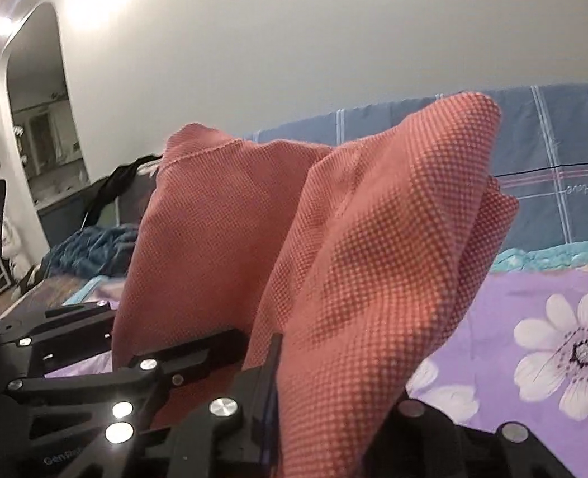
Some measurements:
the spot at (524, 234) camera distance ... 73.5 centimetres.
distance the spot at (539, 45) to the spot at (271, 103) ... 101.7 centimetres.
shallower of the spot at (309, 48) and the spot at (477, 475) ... The spot at (477, 475).
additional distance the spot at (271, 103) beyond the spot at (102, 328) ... 107.8 centimetres.
